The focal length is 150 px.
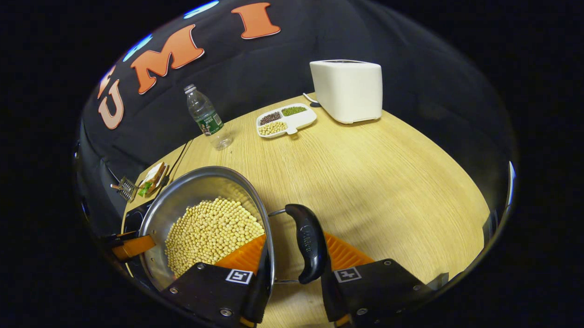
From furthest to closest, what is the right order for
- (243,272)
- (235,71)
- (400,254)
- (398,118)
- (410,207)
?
(235,71) → (398,118) → (410,207) → (400,254) → (243,272)

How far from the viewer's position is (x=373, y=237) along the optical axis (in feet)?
0.428

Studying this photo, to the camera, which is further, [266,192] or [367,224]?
[266,192]

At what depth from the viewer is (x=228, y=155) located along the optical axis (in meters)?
0.335

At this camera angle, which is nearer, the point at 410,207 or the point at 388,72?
the point at 410,207

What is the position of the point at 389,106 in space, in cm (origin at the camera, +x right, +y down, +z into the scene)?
(46.4, -32.0, 55.2)

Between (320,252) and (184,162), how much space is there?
48.1 cm

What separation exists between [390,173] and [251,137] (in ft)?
1.069

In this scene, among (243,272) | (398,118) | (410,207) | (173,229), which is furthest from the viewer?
(398,118)

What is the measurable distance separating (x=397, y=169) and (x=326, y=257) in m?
0.183

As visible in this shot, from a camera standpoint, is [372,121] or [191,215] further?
[372,121]

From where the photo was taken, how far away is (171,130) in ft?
1.593

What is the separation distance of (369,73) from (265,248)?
0.317 meters

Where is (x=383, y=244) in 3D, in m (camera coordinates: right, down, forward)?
(0.103, 0.101, 0.120)

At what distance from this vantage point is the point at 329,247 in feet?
0.319

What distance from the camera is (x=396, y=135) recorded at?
235 mm

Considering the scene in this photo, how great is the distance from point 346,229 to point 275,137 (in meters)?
0.259

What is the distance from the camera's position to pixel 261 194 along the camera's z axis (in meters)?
0.222

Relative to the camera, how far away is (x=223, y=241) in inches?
6.10

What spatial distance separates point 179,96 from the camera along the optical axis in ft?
1.330

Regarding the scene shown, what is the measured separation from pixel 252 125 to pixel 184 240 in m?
0.376

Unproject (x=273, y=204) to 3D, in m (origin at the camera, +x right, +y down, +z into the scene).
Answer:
(-0.026, 0.065, 0.201)

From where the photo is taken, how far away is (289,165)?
25.1 centimetres
